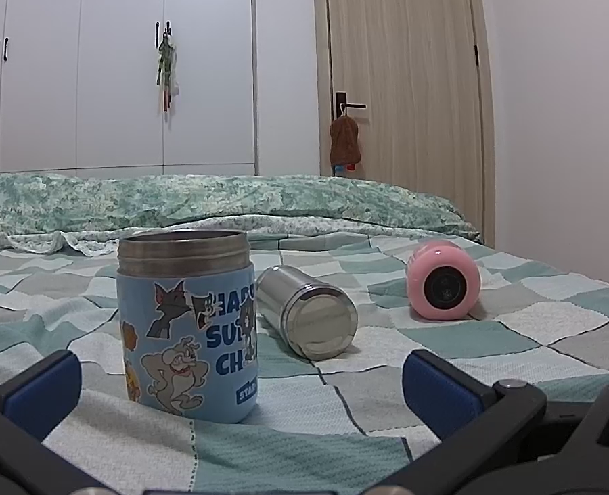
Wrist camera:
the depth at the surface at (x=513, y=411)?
Its depth is about 0.09 m.

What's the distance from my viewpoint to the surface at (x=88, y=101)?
Depth: 2.20 m.

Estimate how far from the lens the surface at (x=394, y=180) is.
About 2.44 m from the camera.

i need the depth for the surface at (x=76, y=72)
2.18 m.

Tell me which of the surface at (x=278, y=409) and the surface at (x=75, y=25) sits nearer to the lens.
The closer one is the surface at (x=278, y=409).

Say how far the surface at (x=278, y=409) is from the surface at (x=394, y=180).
Just about 2.23 m.

